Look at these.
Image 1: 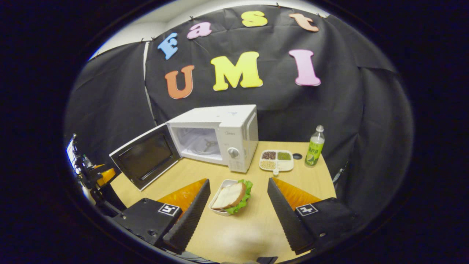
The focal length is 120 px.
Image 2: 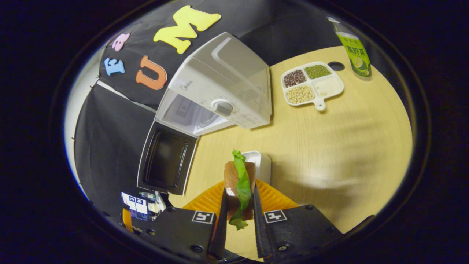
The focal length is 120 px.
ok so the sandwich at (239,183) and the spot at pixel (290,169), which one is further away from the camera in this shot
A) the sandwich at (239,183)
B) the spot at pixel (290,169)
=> B)
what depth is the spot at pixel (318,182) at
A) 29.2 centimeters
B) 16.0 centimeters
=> B)
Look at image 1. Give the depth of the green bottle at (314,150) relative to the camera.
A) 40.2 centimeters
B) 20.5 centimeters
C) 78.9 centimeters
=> A)
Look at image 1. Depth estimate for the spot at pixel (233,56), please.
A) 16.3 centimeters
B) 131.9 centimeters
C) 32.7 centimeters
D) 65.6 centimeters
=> D)
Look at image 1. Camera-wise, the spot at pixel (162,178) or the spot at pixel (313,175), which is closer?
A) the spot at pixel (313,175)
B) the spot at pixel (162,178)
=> A)
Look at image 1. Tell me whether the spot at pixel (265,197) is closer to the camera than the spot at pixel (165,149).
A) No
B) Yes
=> B)
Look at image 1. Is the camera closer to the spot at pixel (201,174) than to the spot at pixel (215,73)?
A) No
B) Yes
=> B)
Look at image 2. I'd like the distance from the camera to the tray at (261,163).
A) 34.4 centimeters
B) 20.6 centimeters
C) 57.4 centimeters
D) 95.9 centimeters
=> B)
